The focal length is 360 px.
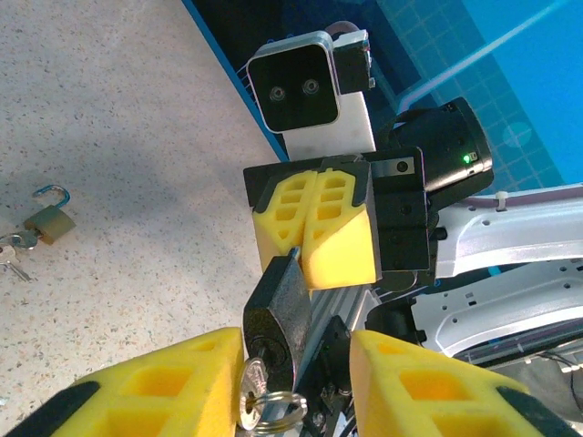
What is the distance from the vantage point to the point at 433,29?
2.004 feet

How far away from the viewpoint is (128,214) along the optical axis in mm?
343

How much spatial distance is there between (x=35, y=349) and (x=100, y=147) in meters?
0.20

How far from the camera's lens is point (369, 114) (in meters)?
0.69

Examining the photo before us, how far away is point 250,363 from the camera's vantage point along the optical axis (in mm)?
85

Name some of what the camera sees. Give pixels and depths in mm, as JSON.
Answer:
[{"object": "silver key", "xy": [250, 387], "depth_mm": 85}, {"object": "black padlock", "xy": [278, 314], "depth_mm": 95}, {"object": "small brass padlock", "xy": [50, 221], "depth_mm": 266}]

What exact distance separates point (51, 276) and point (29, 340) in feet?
0.16

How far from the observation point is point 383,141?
0.26m

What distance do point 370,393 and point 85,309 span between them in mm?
268

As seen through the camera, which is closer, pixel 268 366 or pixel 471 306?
pixel 268 366

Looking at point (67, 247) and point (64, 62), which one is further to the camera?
point (64, 62)

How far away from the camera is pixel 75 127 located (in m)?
0.34

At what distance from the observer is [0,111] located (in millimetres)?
288

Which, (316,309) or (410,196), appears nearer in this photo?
(410,196)

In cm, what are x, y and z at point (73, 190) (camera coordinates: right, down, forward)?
(-19.0, -2.4, 30.7)

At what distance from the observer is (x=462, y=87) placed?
2.038 ft

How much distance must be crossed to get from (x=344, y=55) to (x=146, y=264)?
0.26m

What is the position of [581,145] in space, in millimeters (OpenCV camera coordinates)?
(484, -121, 585)
